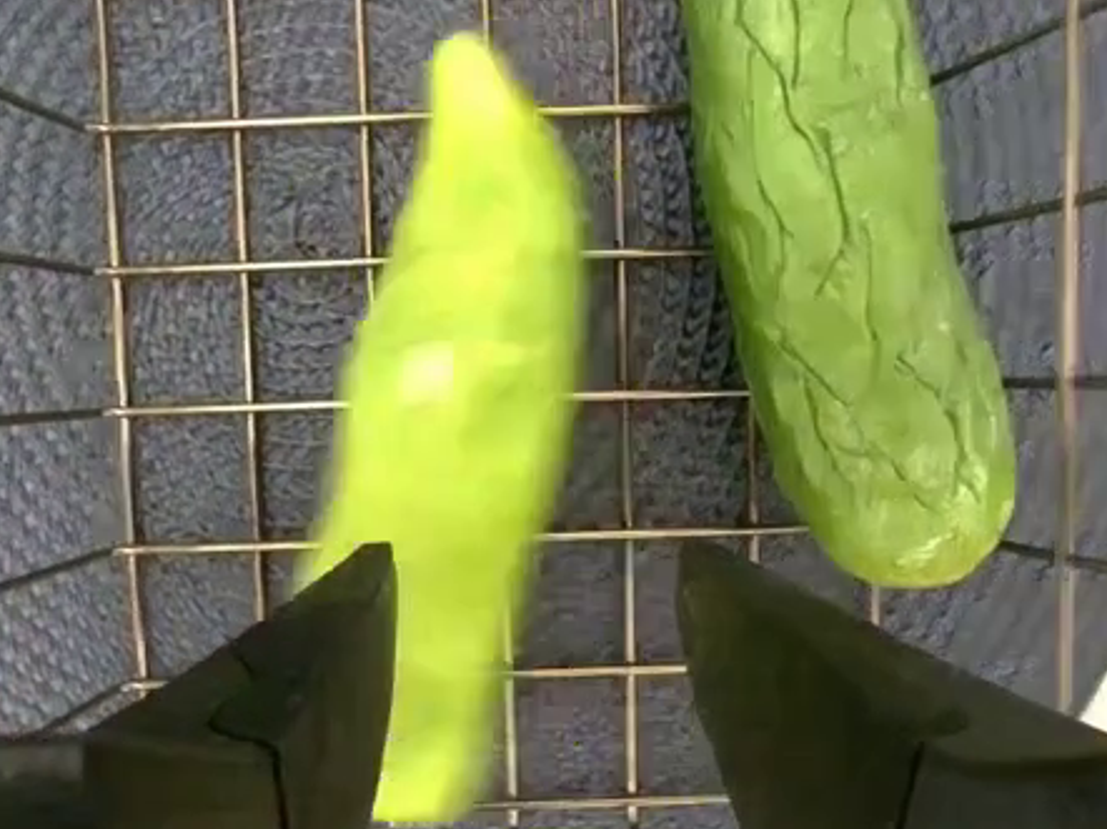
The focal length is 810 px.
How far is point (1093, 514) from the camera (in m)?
0.166
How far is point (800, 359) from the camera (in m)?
0.132
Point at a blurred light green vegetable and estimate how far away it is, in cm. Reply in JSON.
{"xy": [454, 406], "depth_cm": 13.0}
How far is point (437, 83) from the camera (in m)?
0.134
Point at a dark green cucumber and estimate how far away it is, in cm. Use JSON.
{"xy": [842, 281], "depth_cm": 12.8}
